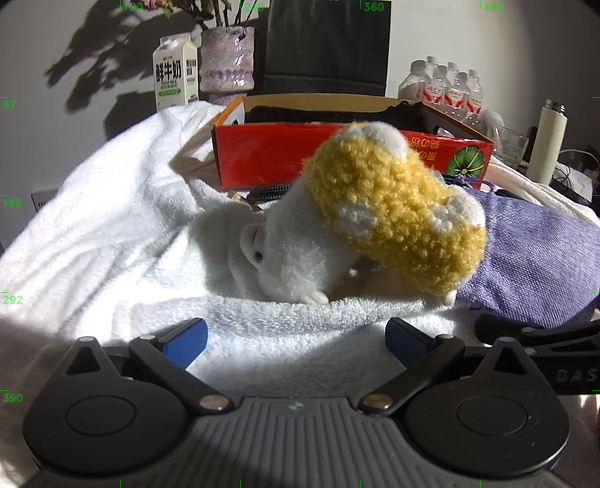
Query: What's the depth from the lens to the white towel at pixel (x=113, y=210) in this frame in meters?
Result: 0.256
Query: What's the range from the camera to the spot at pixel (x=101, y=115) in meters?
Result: 0.592
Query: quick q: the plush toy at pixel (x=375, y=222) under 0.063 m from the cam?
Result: Nope.
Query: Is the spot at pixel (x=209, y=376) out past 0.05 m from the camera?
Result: Yep.
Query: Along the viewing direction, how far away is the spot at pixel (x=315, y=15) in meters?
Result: 0.407
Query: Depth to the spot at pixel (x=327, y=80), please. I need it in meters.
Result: 0.484
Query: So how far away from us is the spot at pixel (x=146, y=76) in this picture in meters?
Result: 0.544
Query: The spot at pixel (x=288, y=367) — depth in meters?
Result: 0.134
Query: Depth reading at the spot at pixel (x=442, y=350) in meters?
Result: 0.083
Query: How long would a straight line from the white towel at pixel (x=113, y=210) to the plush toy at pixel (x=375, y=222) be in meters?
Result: 0.275
